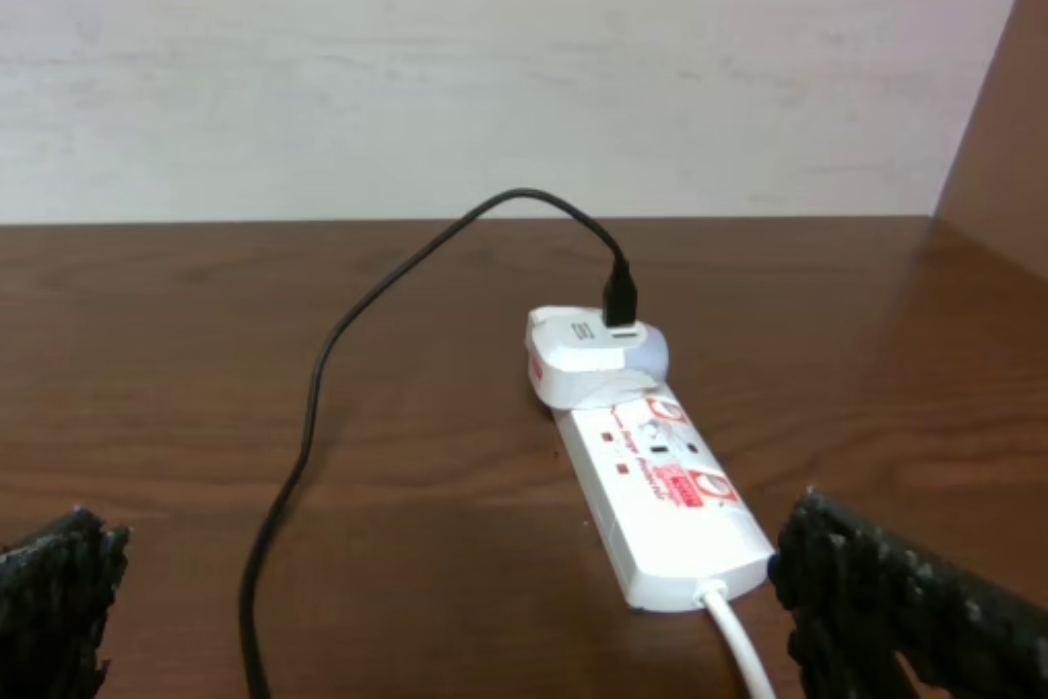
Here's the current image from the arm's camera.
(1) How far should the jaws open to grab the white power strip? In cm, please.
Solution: 6.2 centimetres
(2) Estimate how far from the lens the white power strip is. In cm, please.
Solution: 26.9 centimetres
